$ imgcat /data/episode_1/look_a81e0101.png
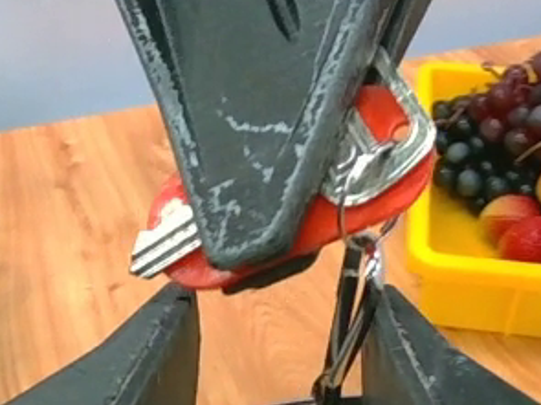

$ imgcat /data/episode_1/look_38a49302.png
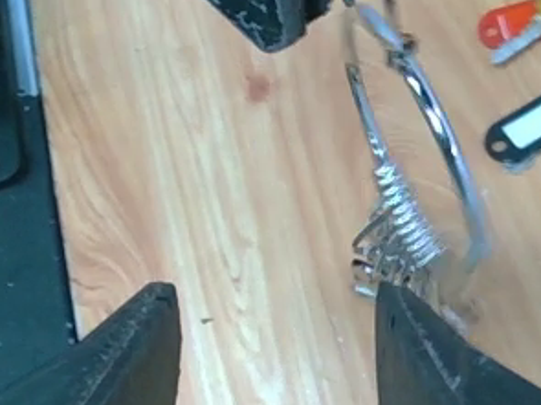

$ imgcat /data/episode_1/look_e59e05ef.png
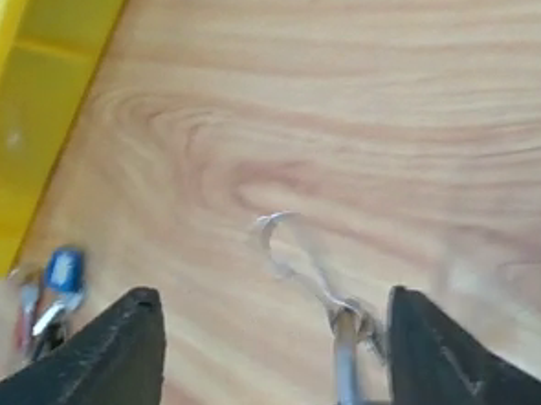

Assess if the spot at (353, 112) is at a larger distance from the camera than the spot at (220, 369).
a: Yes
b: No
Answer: b
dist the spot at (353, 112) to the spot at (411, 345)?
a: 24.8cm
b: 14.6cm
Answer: b
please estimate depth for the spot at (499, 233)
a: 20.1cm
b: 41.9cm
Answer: a
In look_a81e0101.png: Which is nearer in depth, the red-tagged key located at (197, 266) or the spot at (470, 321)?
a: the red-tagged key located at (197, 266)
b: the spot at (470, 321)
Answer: a
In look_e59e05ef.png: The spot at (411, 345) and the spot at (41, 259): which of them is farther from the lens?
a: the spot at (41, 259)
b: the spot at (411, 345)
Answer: a
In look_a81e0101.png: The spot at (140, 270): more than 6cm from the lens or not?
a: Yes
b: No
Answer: a
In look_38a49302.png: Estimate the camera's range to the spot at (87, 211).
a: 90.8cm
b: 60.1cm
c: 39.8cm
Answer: c
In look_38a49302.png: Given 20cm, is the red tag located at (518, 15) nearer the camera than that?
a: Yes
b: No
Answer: b
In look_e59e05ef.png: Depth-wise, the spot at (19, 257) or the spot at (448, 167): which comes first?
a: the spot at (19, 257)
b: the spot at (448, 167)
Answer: b
